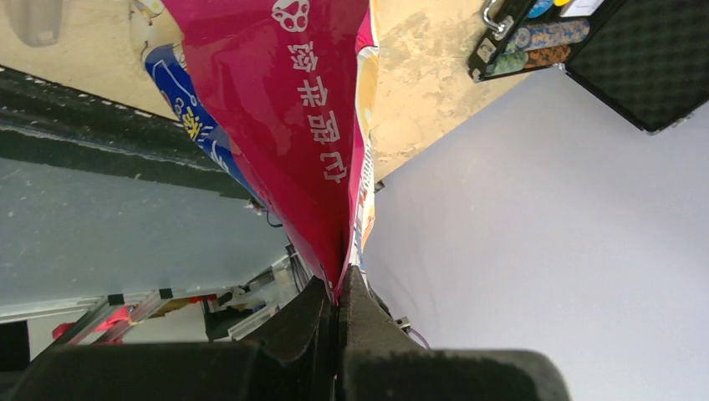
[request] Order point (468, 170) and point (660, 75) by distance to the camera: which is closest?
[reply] point (660, 75)
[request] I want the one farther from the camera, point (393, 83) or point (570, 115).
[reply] point (570, 115)
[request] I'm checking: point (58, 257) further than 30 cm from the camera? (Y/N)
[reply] Y
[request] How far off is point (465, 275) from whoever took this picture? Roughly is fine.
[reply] around 78 cm
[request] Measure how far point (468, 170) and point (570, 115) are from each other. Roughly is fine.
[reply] around 22 cm
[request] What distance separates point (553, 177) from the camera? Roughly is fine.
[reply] around 72 cm
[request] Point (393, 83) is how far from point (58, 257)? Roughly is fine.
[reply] around 59 cm
